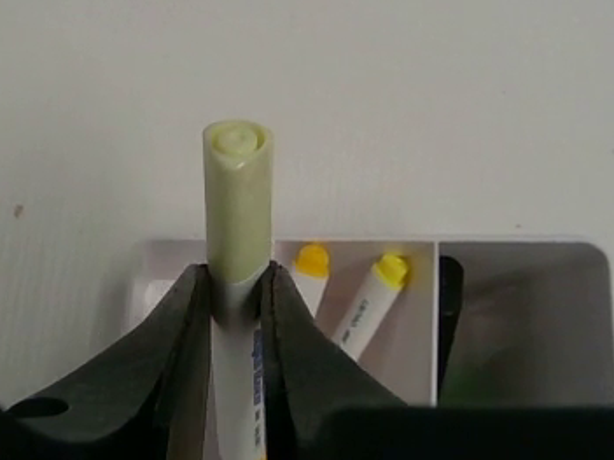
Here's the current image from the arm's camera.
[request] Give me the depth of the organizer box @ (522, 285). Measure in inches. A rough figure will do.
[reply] Roughly 10 inches
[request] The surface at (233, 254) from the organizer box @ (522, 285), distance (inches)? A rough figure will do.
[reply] Roughly 6 inches
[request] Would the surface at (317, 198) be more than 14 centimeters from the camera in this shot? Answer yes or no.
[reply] Yes
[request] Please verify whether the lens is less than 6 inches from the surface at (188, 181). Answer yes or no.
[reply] No
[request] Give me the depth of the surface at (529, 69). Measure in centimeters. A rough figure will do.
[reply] Roughly 39 centimeters
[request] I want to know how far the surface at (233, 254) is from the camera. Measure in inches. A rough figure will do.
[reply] Roughly 5 inches
